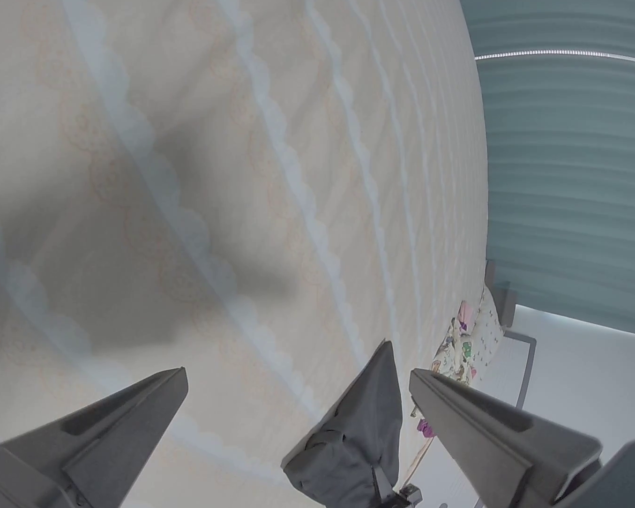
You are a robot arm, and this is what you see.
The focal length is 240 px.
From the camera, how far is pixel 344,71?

6.6 in.

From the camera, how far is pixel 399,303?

12.5 in.

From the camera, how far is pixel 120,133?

3.0 in.

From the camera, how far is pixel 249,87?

4.6 in.

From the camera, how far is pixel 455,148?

17.6 in.

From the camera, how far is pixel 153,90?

3.2 in.

